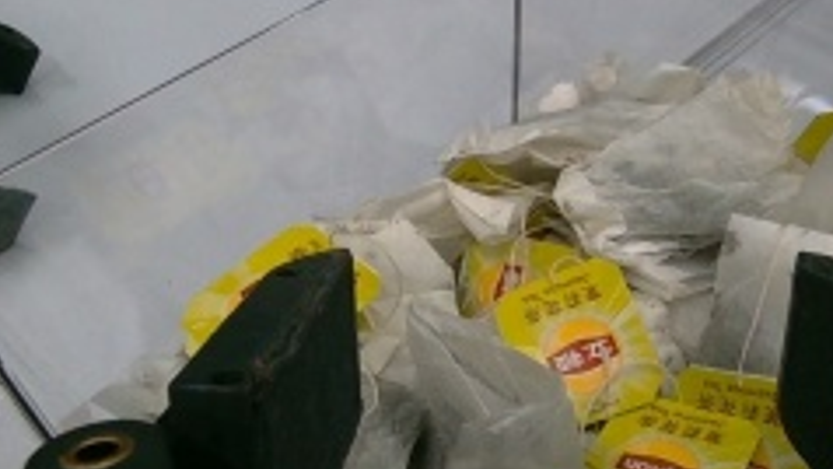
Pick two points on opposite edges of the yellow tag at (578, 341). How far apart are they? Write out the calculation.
True span ≈ 3.1 cm
Edge pixels: (550, 277), (610, 415)
Span in pixels = √((610 − 550)² + (415 − 277)²) = 150 px
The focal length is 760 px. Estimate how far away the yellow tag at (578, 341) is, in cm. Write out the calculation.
Depth = focal length × true span ÷ span in pixels = 760 × 3.1 ÷ 150 = 15.7 cm
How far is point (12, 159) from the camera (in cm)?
27.1
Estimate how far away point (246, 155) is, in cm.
15.6
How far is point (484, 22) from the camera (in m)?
0.189
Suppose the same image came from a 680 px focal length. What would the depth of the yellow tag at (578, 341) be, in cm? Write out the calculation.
Depth = focal length × true span ÷ span in pixels = 680 × 3.1 ÷ 150 = 14.1 cm
